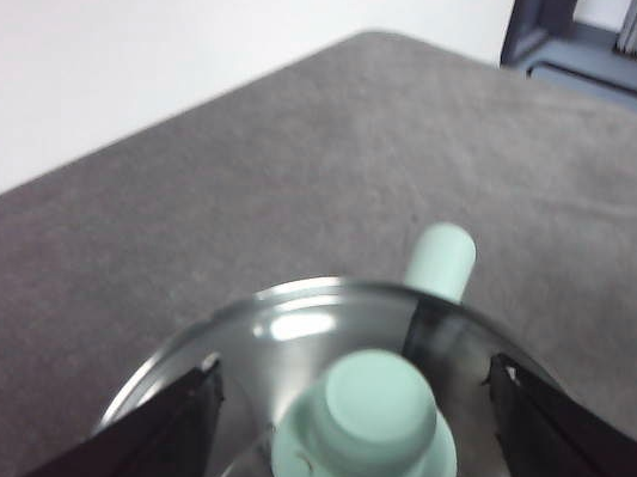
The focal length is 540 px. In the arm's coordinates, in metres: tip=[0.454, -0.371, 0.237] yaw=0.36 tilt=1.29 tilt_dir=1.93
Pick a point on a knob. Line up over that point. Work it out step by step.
Knob: pixel (366, 435)
Spot straight below the gripper: (359, 415)
Gap right in the image: about 0.001 m
Gap up in the image: about -0.005 m
Image right, in the arm's axes = (cos(yaw), sin(yaw)) = (cos(0.36), sin(0.36)) = (0.936, 0.352)
Image up, in the arm's axes = (-sin(yaw), cos(yaw)) = (-0.352, 0.936)
Move = gap right * image right + gap up * image up = 0.001 * (0.936, 0.352) + (-0.005) * (-0.352, 0.936) = (0.003, -0.004) m
New position = tip + move = (0.454, -0.371) + (0.003, -0.004) = (0.457, -0.375) m
Length of the move = sqrt(0.003^2 + (-0.004)^2) = 0.005 m
Lined up already (within 0.02 m)? 0.005 < 0.02, so yes
